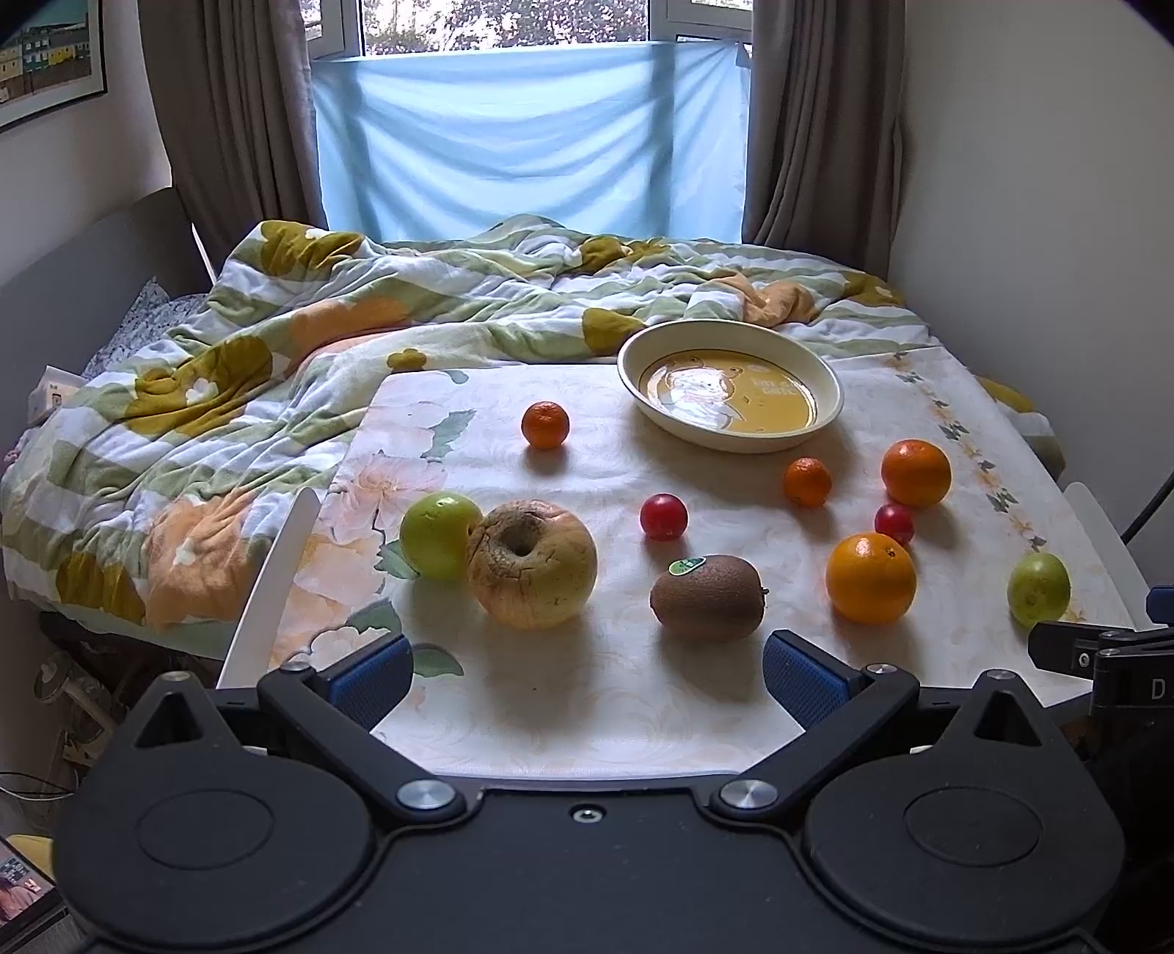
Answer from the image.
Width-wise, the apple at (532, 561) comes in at 7 cm.
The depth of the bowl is 51 cm.
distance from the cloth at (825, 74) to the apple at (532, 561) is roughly 155 cm
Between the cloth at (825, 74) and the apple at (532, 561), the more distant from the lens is the cloth.
